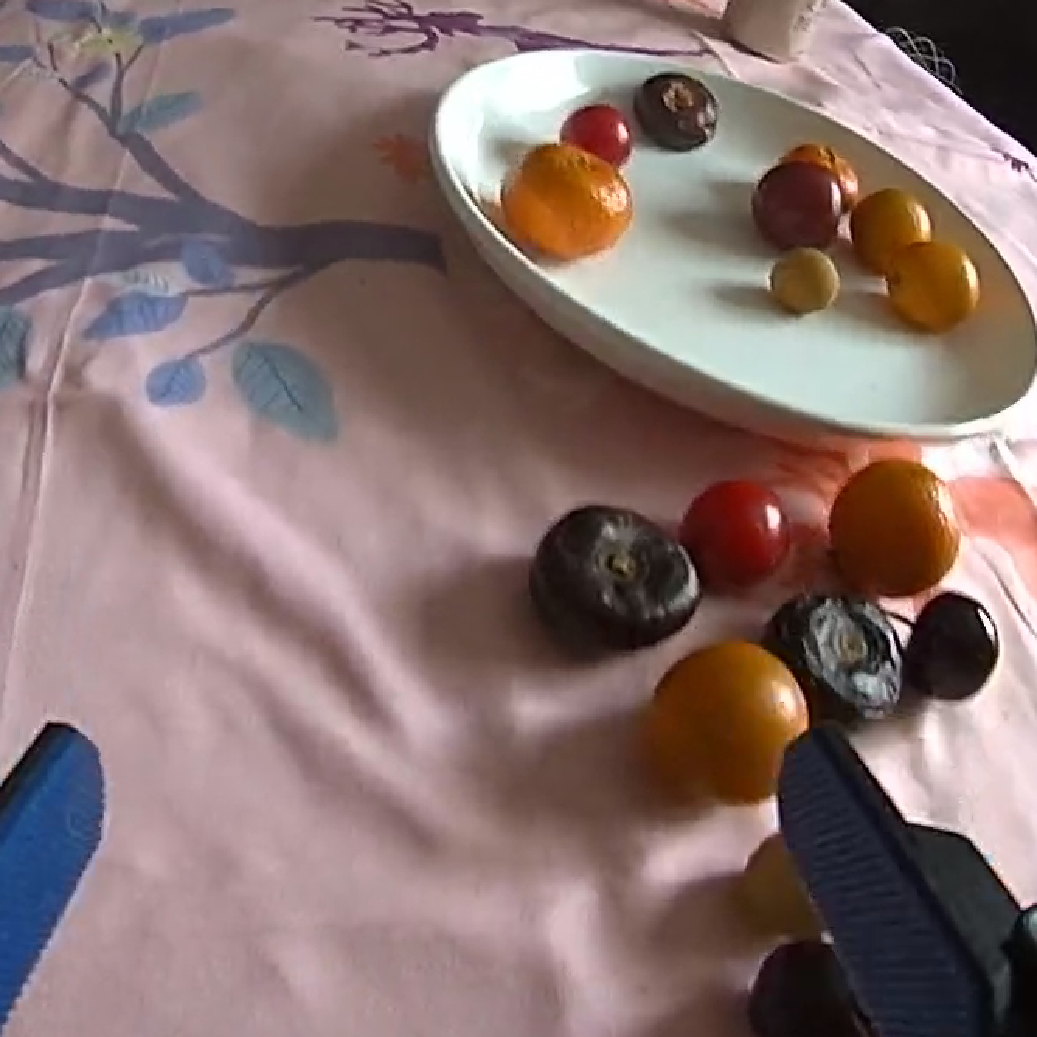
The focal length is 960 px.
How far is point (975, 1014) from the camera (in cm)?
6.2
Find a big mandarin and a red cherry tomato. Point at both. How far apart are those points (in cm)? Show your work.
Big mandarin: at (570, 204), depth ≈ 30.9 cm
Red cherry tomato: at (733, 533), depth ≈ 23.8 cm
Offset in the image plane ≈ 11.0 cm
Depth offset = 30.9 - 23.8 = 7.1 cm
Distance = sqrt(offset in the image plane^2 + depth offset^2) = sqrt(11.0^2 + 7.1^2) = 13.1 cm
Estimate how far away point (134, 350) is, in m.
0.27
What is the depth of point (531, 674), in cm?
22.3
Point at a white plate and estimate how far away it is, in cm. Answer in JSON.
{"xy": [672, 309], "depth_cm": 32.6}
